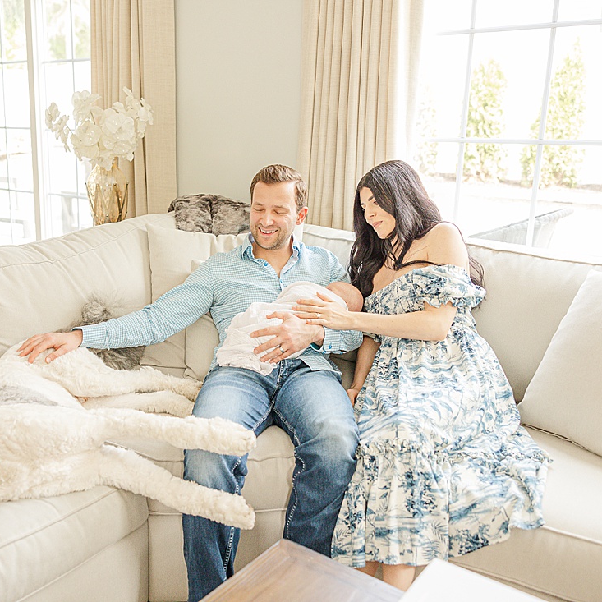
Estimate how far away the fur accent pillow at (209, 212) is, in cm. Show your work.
Edges: (168, 211), (249, 215)
Physical size: about 33.2 cm
Apparent size = sqrt((249 - 168)^2 + (215 - 211)^2) = 81 px
Focal length: about 660 px
Distance = focal length * physical size / apparent size = 660 * 33.2 / 81 = 270.5 cm
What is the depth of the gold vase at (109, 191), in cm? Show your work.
Edges: (98, 165), (109, 223)
Physical size: about 28.4 cm
Apparent size = sqrt((109 - 98)^2 + (223 - 165)^2) = 59 px
Distance = focal length * physical size / apparent size = 660 * 28.4 / 59 = 317.7 cm
